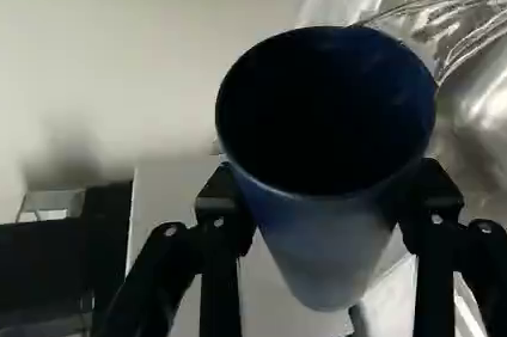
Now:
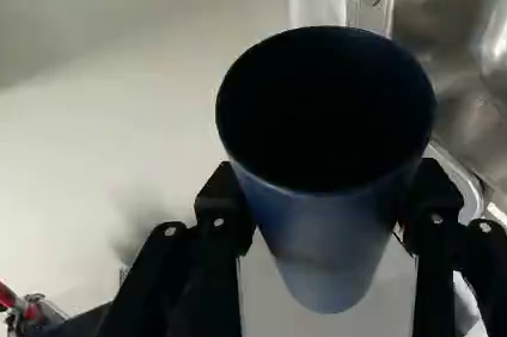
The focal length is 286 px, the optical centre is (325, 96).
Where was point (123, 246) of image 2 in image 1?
[34, 171]
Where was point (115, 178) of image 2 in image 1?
[55, 97]
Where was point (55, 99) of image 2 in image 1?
out of view
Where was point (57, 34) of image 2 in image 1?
out of view
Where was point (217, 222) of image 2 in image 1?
on the gripper
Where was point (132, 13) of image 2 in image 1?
out of view
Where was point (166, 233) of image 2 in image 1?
on the gripper
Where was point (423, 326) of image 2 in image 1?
on the gripper
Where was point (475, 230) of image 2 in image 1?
on the gripper
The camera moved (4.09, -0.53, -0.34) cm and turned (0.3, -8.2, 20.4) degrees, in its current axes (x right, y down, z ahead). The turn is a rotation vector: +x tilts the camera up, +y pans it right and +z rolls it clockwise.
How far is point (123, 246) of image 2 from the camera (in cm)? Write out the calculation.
Same point in image 1: (34, 171)
Lens distortion: too large to triangulate
Depth by eye ~ 58.4 cm
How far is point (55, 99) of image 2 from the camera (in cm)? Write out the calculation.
Same point in image 1: out of view, so can't triangulate
Depth by eye ~ 39.8 cm
